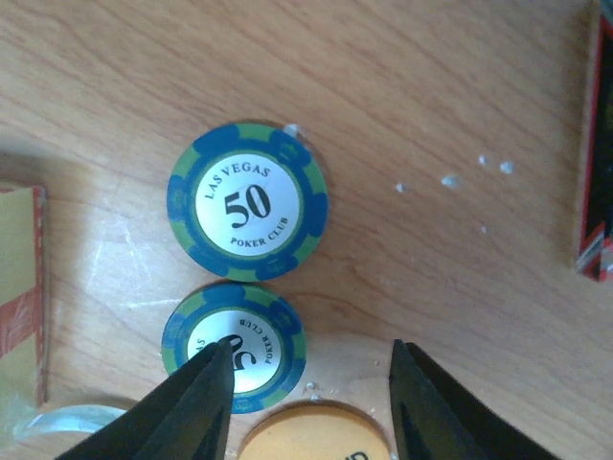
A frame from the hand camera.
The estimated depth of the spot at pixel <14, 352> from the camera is 91 mm.
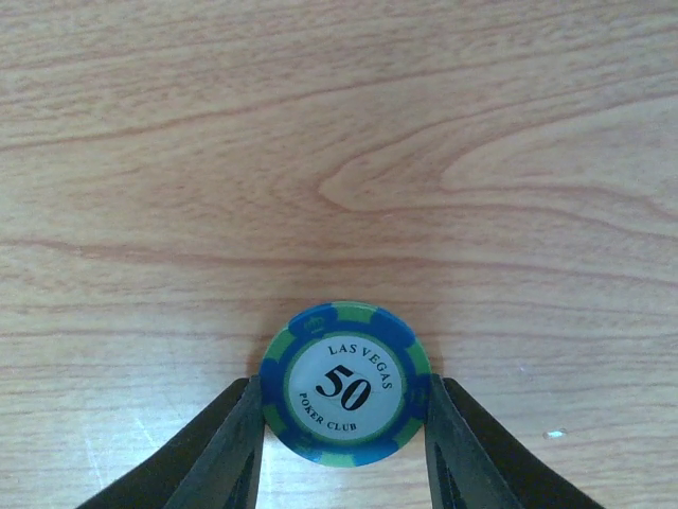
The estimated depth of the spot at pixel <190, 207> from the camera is 90 mm.
